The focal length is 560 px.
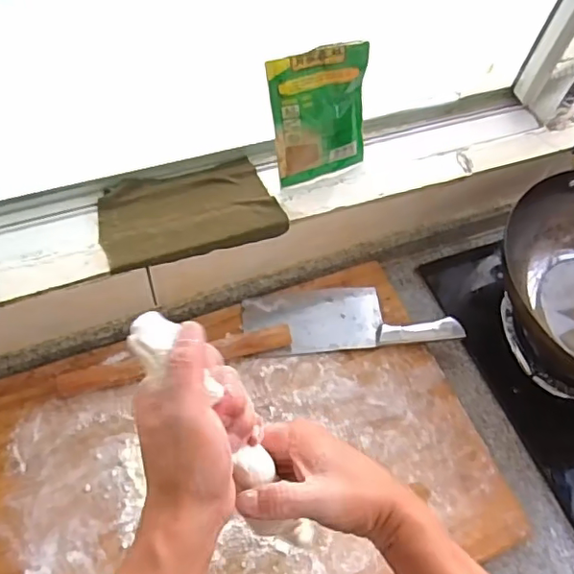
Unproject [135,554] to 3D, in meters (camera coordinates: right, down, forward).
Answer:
(-0.088, 0.156, 0.326)

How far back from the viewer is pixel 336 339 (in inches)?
28.67

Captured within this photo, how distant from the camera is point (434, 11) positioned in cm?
72.9

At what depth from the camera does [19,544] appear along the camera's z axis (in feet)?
1.911

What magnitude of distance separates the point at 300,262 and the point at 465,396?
10.91 inches

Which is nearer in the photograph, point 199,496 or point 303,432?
point 199,496

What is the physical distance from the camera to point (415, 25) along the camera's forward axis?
736 millimetres

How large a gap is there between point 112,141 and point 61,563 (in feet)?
1.616

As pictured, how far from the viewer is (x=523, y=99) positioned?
2.664 ft

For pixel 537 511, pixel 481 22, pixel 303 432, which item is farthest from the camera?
pixel 481 22

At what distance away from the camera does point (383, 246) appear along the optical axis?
2.652 feet

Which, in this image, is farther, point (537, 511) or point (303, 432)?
point (537, 511)

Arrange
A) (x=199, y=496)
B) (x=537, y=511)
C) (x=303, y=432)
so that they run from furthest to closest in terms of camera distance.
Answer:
(x=537, y=511), (x=303, y=432), (x=199, y=496)

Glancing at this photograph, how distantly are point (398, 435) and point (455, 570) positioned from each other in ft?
1.003

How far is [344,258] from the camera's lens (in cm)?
78.3

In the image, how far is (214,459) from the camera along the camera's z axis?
343 millimetres

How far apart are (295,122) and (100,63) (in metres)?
0.259

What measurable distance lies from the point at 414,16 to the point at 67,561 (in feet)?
2.502

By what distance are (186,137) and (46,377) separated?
35.9 centimetres

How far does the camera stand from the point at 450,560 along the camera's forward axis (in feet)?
1.230

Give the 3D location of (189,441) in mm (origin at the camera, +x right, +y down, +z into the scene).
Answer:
(-58, 92, 336)

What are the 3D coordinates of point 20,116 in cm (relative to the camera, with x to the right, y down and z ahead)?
(-30.9, -19.8, 65.0)
